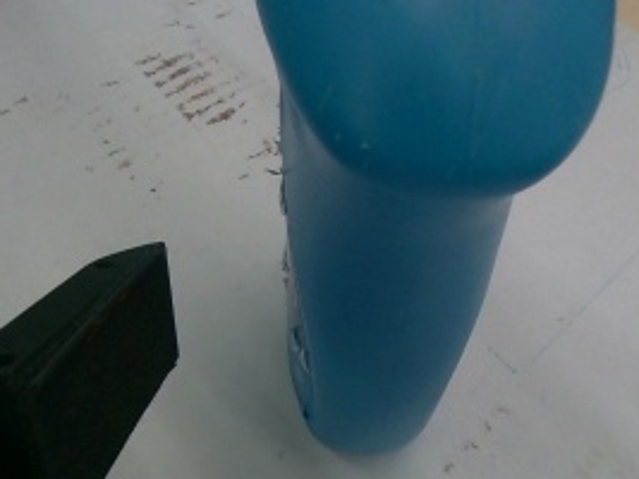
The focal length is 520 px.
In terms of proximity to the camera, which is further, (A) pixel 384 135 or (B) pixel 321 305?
(B) pixel 321 305

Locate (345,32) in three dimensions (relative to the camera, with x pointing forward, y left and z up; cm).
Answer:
(6.1, -0.3, 2.4)

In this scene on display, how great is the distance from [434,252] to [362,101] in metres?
0.032

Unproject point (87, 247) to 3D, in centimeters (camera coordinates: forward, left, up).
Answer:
(23.0, 9.7, -0.3)

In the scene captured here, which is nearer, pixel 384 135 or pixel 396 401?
pixel 384 135

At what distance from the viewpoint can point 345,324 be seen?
10.7cm

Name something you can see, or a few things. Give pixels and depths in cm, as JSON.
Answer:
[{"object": "bottle", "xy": [412, 185], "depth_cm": 6.6}]

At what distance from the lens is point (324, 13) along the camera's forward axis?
0.061 meters

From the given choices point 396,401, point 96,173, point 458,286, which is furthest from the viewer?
point 96,173

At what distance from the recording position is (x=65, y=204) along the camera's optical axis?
0.799ft

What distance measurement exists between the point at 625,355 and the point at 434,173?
0.182m

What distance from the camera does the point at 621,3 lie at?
39.0cm

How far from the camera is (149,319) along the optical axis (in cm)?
8.7

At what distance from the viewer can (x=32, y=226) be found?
0.777 feet

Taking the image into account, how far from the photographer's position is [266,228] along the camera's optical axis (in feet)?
0.773

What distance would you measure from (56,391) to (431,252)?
0.182 ft

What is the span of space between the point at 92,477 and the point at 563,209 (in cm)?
23.1

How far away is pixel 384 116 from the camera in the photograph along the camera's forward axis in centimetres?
6.2
